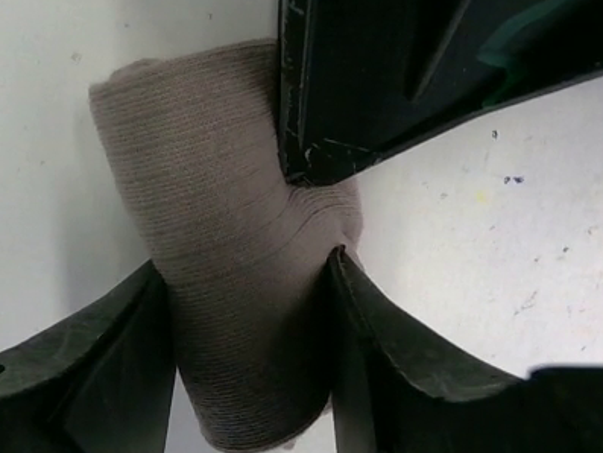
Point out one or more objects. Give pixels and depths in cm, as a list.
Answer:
- grey-brown sock (216, 205): 11.9 cm

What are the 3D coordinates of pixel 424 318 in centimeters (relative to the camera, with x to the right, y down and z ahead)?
(3.7, 2.7, 18.4)

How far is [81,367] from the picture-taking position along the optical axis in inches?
3.05

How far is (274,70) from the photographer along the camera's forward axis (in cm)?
12.0

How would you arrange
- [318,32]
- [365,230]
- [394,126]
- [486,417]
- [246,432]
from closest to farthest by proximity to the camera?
[486,417] → [318,32] → [394,126] → [246,432] → [365,230]

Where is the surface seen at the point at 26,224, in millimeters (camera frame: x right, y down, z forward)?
(-66, -1, 139)

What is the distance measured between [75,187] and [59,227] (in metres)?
0.011

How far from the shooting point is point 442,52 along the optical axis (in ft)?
0.301

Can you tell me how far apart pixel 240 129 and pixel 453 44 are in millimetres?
46

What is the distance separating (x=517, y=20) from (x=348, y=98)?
29 mm

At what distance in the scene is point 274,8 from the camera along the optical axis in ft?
0.443

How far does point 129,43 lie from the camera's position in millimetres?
130

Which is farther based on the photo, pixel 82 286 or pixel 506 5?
pixel 82 286

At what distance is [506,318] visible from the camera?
0.632ft

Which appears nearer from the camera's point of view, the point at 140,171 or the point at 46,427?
the point at 46,427

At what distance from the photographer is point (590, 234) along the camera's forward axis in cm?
18.9

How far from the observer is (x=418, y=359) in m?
0.082

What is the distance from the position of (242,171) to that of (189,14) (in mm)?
41
